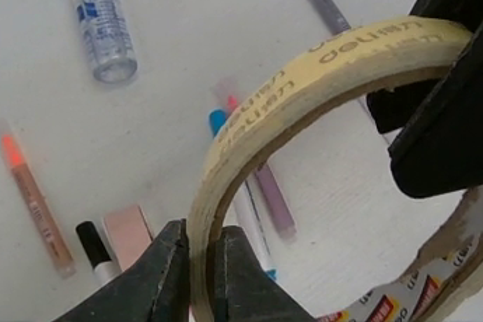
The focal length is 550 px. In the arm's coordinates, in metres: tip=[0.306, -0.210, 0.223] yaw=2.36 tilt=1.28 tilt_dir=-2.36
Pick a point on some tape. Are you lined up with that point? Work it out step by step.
Tape: at (321, 73)
Where the gripper would land, going straight down: (206, 237)
Gap right in the image: about 0.023 m
Gap up in the image: about 0.020 m
Image right, in the arm's axes = (cos(yaw), sin(yaw)) = (cos(2.36), sin(2.36)) = (-0.710, 0.704)
Image up, in the arm's axes = (-sin(yaw), cos(yaw)) = (-0.704, -0.710)
Move = gap right * image right + gap up * image up = 0.023 * (-0.710, 0.704) + 0.020 * (-0.704, -0.710) = (-0.030, 0.002) m
Target = tip + move = (0.306, -0.210) + (-0.030, 0.002) = (0.276, -0.208) m
Distance to move = sqrt((-0.030)^2 + 0.002^2) = 0.030 m
Lined up (within 0.02 m)? 0.030 >= 0.02, so no
